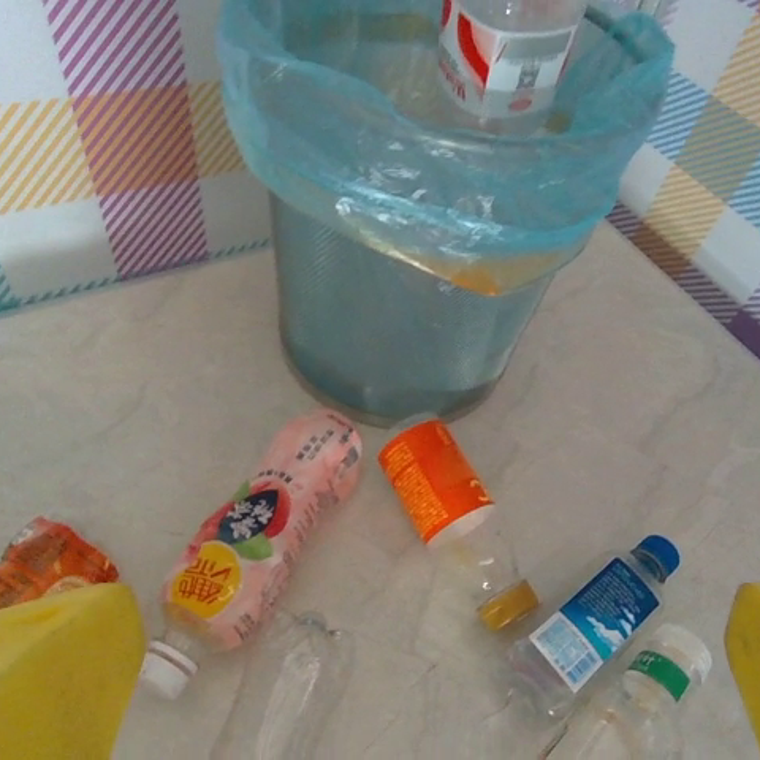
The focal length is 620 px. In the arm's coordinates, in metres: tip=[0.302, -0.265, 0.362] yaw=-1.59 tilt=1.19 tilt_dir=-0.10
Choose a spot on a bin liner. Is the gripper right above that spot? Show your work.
Bin liner: at (409, 143)
Spot straight below the gripper: below the image
Gap right in the image ≈ 0.001 m
Gap up in the image ≈ 0.243 m
Image right, in the arm's axes = (cos(yaw), sin(yaw)) = (cos(-1.59), sin(-1.59)) = (-0.019, -1.000)
Image up, in the arm's axes = (-sin(yaw), cos(yaw)) = (1.000, -0.019)
Move = gap right × image right + gap up × image up = 0.001 × (-0.019, -1.000) + 0.243 × (1.000, -0.019) = (0.243, -0.006) m
New position = tip + move = (0.302, -0.265) + (0.243, -0.006) = (0.545, -0.271) m
Length of the move = √(0.243² + (-0.006)²) = 0.243 m
Lined up (within 0.02 m)? 0.243 ≥ 0.02, so no
